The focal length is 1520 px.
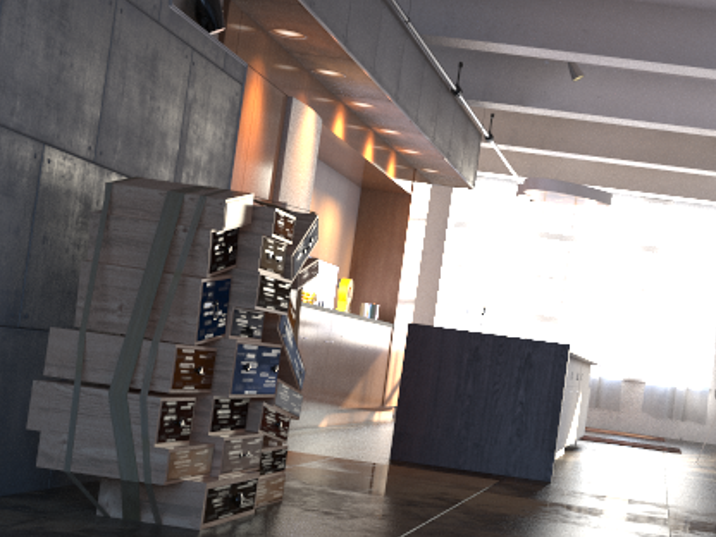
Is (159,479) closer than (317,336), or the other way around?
(159,479)

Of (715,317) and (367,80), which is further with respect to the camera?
(715,317)

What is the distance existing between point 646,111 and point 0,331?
11.0 m

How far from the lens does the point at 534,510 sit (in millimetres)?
8046

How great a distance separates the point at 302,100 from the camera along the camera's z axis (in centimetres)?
1144

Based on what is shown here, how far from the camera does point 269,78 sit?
10.5 meters

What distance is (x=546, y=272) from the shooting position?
79.8ft

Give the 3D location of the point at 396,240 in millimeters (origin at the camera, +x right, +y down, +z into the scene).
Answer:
(421, -299, 16336)

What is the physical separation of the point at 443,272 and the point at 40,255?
16.0 m

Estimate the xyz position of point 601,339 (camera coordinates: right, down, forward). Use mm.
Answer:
(3834, 1120, 23792)

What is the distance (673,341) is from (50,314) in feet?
60.9

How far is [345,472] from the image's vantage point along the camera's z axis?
898 centimetres

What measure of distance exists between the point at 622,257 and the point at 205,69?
17116 mm

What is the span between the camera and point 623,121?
15.8 metres

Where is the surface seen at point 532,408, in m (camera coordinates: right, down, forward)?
(1.20, 0.97, 10.44)

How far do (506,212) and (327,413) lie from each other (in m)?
11.1

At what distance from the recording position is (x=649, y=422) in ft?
77.7

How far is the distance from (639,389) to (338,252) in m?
9.48

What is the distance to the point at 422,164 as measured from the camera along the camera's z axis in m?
15.9

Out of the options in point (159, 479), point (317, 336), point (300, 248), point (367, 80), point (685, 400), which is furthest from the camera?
point (685, 400)

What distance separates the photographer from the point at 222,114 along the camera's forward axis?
7989 mm

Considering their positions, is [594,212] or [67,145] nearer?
[67,145]

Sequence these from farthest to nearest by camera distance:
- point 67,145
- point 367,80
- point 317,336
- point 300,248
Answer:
point 317,336 > point 367,80 > point 300,248 > point 67,145
